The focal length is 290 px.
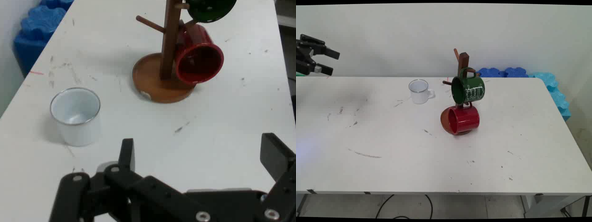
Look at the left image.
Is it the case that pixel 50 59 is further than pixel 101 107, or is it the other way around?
pixel 50 59

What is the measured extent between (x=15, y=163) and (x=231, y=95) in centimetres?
46.0

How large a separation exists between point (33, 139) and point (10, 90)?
1.252ft

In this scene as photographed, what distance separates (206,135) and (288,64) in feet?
3.794

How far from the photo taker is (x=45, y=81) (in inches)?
24.97

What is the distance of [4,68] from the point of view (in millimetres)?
802

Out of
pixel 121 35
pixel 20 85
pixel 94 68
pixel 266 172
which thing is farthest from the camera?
pixel 20 85

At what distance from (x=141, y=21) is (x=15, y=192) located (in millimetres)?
364

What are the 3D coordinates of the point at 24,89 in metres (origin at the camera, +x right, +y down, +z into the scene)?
(-0.263, -0.047, 0.618)

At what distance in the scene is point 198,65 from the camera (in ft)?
2.066

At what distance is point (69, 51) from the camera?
2.286 feet

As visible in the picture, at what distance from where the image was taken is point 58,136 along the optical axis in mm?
550

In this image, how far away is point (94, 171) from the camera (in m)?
0.510

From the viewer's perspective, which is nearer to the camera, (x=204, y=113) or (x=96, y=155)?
(x=96, y=155)

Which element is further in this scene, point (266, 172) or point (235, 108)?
point (235, 108)

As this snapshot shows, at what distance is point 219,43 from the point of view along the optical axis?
0.748m

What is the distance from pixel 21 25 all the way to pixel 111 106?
1.331 feet

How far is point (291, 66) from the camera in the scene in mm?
1502

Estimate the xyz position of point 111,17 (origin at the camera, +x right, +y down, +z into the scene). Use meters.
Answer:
(-0.099, -0.255, 0.790)

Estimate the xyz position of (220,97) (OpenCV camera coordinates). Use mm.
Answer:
(160, -29, 635)

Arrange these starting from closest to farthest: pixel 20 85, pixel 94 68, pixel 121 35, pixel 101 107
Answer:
pixel 101 107 → pixel 94 68 → pixel 121 35 → pixel 20 85

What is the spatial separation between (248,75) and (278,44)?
0.161 metres

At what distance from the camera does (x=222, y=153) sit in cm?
54.9
